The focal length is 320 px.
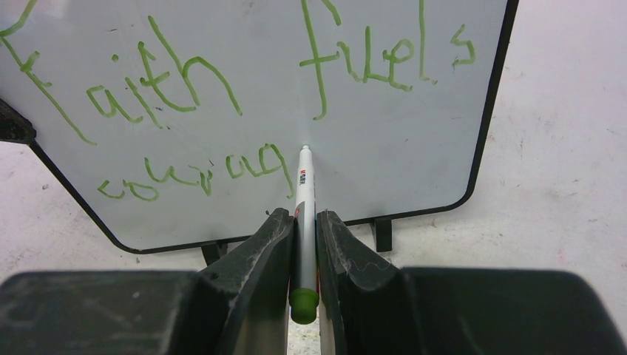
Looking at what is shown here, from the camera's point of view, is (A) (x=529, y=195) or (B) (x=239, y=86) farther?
(A) (x=529, y=195)

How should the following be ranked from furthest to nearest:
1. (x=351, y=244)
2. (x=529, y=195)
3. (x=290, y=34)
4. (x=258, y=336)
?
(x=529, y=195)
(x=290, y=34)
(x=351, y=244)
(x=258, y=336)

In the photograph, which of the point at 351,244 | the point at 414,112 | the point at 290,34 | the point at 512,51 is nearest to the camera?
the point at 351,244

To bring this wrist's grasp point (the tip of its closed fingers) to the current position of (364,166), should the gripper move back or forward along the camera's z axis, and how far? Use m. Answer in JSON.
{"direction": "forward", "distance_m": 0.074}

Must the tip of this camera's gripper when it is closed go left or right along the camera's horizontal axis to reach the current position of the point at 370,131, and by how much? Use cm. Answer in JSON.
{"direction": "right", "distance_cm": 4.1}

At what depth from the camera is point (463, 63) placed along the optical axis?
178mm

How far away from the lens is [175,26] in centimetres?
16.6

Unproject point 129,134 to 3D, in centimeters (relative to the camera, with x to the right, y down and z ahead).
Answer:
(-11.6, -2.7, 20.4)

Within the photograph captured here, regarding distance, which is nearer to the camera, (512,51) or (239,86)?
(239,86)

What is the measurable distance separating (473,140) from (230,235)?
0.20 m

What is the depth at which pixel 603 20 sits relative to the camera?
0.39 metres

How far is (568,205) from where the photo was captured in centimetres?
26.5

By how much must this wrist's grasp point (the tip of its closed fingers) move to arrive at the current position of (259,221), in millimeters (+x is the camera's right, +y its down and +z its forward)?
(-38, 17, 106)

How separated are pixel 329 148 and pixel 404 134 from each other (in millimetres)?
50

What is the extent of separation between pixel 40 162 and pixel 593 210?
55.8cm

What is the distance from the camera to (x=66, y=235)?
309 millimetres

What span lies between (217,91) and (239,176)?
64 millimetres

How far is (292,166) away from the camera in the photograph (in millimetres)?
223

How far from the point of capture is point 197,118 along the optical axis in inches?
7.81

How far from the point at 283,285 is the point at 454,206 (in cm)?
19.8

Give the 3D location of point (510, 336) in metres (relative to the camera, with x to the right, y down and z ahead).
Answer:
(0.018, 0.014, 0.028)

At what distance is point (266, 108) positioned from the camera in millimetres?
195

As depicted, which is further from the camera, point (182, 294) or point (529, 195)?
point (529, 195)

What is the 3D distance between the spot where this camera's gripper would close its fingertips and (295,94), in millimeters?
78

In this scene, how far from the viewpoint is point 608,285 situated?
23.1 cm

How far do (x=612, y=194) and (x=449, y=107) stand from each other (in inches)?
7.62

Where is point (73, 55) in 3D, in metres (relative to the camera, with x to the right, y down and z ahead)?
(-0.130, -0.066, 0.173)
